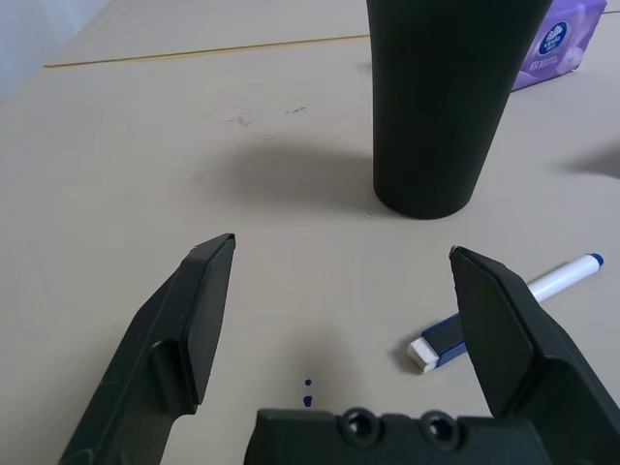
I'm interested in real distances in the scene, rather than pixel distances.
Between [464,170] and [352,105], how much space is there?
14.2cm

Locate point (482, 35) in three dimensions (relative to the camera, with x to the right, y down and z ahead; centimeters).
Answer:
(7.3, -8.4, 16.0)

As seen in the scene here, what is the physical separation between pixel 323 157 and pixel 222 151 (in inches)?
2.95

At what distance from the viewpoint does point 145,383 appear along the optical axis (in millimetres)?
72

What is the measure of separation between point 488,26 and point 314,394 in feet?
0.544

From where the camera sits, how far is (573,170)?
0.241 metres

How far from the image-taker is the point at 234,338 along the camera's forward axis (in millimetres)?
168

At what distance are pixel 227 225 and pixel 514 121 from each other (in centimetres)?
23.0

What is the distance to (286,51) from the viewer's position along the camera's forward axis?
432 mm

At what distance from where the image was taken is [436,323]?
167mm

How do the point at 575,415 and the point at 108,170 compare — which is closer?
the point at 575,415

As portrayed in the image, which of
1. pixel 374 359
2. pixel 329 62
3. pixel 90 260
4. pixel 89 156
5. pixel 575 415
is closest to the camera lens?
pixel 575 415

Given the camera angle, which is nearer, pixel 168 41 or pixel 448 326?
pixel 448 326

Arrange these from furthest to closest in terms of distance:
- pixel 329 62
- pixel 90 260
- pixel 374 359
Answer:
pixel 329 62 → pixel 90 260 → pixel 374 359

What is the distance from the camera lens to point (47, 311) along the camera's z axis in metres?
0.185

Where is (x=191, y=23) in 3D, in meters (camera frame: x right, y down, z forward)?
(-0.168, -0.301, 0.541)

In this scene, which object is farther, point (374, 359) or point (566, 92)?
point (566, 92)

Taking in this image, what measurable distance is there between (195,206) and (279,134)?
0.314 ft

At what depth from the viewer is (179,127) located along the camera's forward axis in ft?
1.021

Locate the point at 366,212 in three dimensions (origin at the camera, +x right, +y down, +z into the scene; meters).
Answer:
(0.033, -0.013, 0.223)

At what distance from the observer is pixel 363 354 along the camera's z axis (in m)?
0.159

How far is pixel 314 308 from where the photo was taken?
0.177 meters

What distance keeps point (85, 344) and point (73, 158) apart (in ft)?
0.583
